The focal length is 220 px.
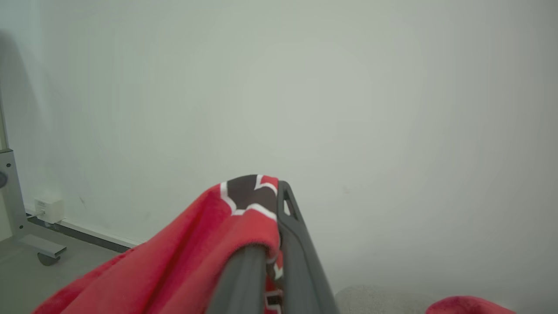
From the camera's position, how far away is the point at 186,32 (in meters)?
0.552

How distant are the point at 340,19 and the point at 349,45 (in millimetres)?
60

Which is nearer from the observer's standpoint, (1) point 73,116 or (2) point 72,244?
(1) point 73,116

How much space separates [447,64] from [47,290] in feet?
4.144

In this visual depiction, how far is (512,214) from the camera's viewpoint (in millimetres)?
540

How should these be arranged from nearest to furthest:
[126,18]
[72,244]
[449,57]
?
1. [449,57]
2. [126,18]
3. [72,244]

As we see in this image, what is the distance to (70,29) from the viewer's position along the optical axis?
0.597 metres

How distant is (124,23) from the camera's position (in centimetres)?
56.9

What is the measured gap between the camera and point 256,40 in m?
0.533

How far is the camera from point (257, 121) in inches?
23.24

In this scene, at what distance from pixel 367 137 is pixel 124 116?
0.721 meters

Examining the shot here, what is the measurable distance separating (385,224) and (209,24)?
28.37 inches

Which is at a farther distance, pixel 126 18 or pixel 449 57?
pixel 126 18

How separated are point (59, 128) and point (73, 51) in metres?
0.269

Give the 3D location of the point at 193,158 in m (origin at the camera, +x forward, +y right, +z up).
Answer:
(0.652, -0.258, 0.048)

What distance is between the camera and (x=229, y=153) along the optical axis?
62.9 centimetres

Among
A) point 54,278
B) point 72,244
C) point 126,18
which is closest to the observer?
point 126,18

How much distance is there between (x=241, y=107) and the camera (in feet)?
1.923

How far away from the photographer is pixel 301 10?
49.8 centimetres

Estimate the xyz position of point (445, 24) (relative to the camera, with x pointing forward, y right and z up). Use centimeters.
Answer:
(45.6, 37.7, 33.7)

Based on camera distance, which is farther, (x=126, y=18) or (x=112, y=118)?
(x=112, y=118)

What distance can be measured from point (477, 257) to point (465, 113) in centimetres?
42.1

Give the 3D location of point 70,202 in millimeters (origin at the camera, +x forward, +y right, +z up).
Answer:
(787, -794, -108)
